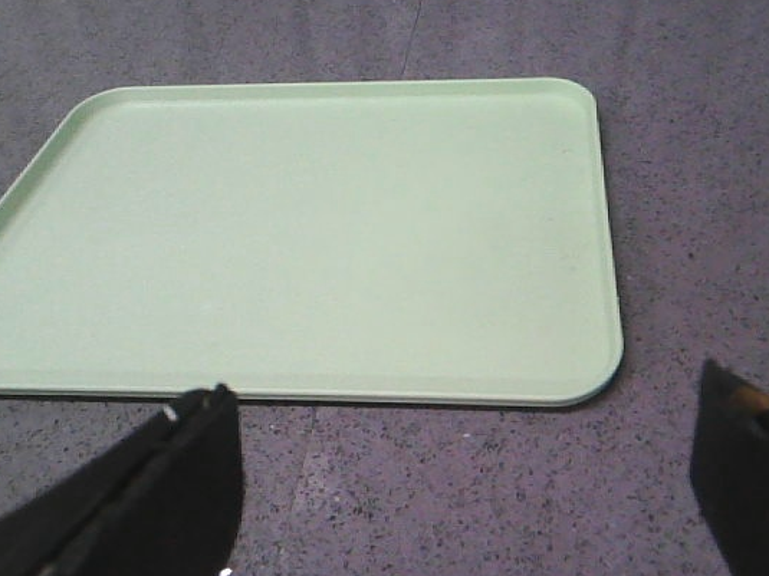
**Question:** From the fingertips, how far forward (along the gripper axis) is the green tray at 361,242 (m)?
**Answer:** 0.287 m

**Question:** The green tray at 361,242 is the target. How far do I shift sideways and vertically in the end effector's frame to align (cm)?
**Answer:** Left: 5.6 cm, down: 7.4 cm

